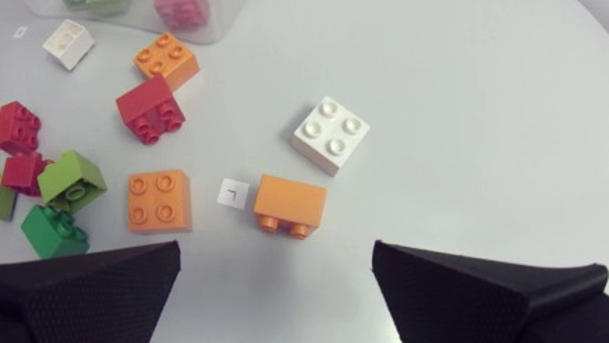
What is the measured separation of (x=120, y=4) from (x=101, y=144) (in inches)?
3.96

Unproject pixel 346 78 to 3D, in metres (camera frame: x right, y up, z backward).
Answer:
(0.029, 0.062, -0.206)

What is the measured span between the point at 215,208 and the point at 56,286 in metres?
0.132

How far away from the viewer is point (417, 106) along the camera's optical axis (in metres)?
0.205

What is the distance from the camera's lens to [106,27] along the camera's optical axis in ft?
0.674

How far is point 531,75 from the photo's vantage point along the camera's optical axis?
230 millimetres

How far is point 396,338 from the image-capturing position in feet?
0.524

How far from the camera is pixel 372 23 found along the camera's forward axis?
224 millimetres

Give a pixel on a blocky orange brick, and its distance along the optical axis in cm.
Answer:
(290, 202), 14.7 cm

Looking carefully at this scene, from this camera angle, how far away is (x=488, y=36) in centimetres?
23.7

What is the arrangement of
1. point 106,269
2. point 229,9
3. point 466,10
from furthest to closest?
point 466,10
point 229,9
point 106,269

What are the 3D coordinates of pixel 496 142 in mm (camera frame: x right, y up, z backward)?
(143, 20, -203)

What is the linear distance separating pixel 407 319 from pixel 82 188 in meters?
0.176

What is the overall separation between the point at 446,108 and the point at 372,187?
8.4 cm

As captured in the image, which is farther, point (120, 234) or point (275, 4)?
point (275, 4)

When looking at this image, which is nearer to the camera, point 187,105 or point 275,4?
point 187,105

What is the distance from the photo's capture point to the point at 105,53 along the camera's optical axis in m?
0.198

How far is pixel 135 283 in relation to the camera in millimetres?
70
